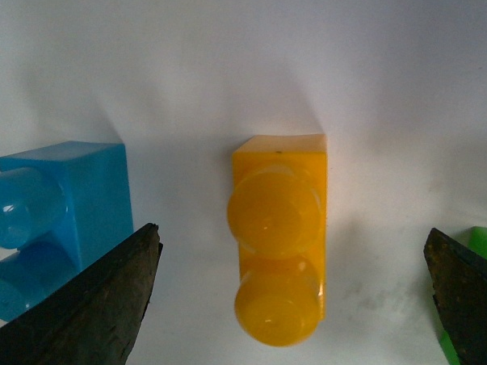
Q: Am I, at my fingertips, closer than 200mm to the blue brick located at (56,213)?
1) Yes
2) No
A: 1
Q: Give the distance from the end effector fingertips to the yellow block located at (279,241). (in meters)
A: 0.007m.
